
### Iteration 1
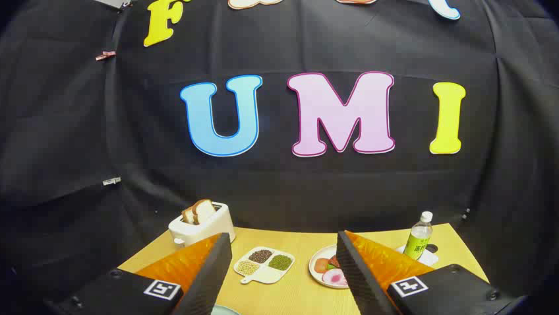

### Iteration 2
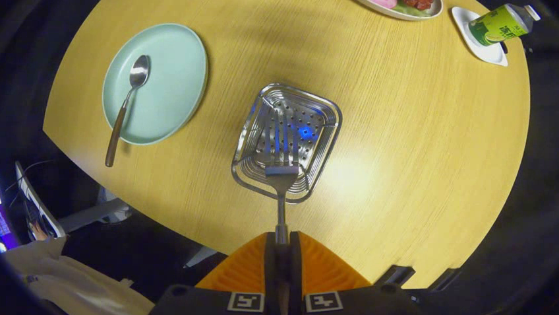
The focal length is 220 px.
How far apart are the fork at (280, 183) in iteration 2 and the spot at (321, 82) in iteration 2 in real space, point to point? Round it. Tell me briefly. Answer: Looks like 18 centimeters.
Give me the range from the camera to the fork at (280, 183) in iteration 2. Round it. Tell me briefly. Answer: That's 15 centimeters.
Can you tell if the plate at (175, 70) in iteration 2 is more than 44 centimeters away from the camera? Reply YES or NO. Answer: NO
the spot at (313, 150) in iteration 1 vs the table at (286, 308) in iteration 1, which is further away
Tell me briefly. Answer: The spot at (313, 150) in iteration 1 is further away.
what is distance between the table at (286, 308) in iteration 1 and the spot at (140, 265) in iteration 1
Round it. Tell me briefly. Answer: Somewhere around 52 centimeters.
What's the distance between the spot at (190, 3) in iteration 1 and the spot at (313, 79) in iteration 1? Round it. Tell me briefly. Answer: Close to 74 centimeters.
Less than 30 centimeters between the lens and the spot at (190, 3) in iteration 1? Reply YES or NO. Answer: NO
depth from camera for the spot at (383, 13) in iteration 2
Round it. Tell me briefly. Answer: 24 centimeters from the camera.
